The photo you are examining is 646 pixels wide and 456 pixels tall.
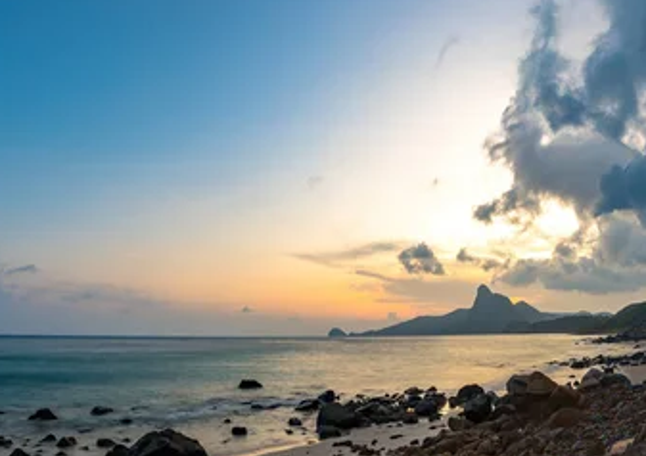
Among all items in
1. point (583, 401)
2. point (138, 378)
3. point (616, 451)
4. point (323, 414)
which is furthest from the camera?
point (138, 378)

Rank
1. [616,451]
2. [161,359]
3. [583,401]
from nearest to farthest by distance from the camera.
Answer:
[616,451] → [583,401] → [161,359]

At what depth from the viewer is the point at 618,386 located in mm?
16249

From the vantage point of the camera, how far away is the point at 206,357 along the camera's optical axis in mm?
77991

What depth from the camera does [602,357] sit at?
1992 inches

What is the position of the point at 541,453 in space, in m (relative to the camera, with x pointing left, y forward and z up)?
(-3.35, 9.48, -3.46)

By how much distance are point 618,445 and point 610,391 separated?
8.18 m

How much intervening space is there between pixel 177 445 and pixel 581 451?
917 cm

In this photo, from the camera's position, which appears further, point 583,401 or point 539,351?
point 539,351

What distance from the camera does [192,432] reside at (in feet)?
70.1

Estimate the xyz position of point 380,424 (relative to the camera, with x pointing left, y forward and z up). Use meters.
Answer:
(-2.04, 21.90, -6.94)

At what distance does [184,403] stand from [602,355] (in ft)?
135

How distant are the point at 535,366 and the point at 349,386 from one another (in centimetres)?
1702

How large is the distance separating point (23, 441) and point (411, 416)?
13.1 metres

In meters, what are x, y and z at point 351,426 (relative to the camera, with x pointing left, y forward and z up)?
(-1.01, 21.48, -6.87)

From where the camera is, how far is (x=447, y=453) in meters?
12.9

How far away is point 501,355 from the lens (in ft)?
222

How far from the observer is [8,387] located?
124 ft

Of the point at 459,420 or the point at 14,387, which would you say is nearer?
the point at 459,420

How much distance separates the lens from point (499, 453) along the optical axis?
11.1m

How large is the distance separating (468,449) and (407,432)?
7668 millimetres

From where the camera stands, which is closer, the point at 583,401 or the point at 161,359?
the point at 583,401

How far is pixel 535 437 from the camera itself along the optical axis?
1085 centimetres
